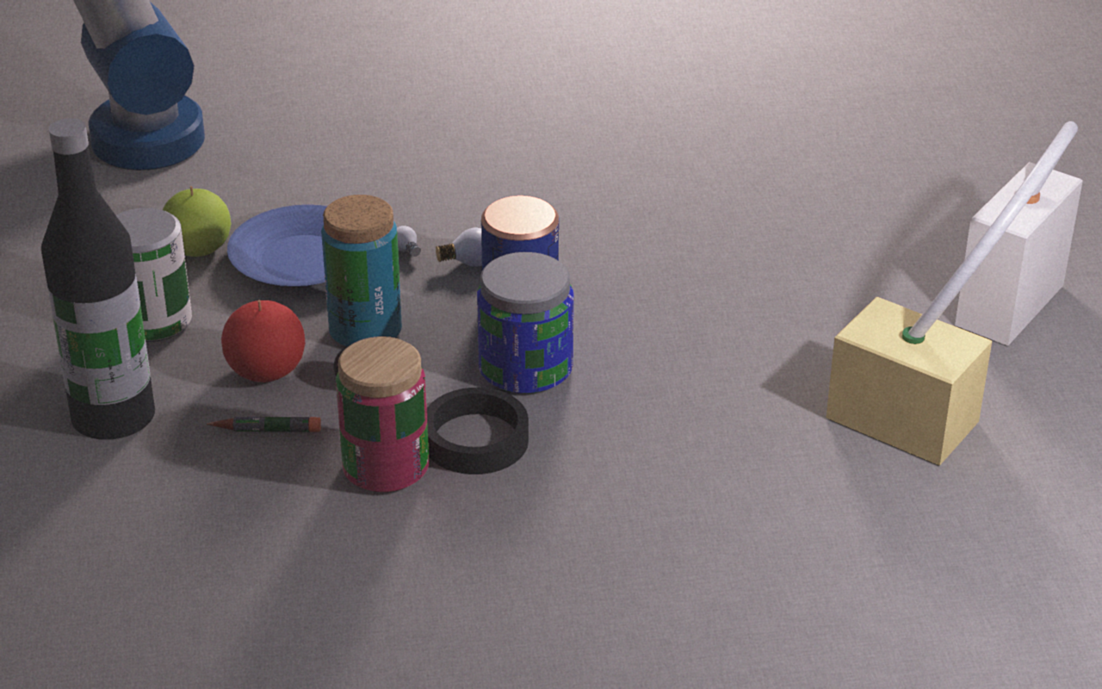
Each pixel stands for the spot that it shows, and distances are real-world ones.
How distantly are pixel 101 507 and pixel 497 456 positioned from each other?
1.130 ft

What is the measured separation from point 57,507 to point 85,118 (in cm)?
67.2

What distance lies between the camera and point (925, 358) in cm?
176.4

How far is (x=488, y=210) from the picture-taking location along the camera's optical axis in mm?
1926

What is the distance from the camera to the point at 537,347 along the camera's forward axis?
184.0 centimetres

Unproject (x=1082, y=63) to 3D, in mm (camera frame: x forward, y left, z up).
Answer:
(2390, -627, 331)

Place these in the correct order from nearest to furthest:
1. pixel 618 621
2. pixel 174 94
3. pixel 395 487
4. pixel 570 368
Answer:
pixel 618 621 < pixel 395 487 < pixel 570 368 < pixel 174 94

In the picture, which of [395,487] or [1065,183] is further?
[1065,183]

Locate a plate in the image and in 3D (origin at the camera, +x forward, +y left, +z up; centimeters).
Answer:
(281, 246), at (206.6, 27.5, 10.0)

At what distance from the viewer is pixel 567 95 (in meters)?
2.33

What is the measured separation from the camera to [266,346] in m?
1.84

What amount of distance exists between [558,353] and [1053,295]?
20.20 inches

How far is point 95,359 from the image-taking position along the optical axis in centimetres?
176.8

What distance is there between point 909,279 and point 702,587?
504mm

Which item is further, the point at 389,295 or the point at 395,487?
the point at 389,295

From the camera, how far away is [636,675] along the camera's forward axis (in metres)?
1.59

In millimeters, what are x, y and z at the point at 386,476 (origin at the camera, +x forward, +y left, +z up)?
(1746, 141, -114)

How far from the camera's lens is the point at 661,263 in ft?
6.73

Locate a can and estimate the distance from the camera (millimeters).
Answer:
(159, 271), 1894 millimeters
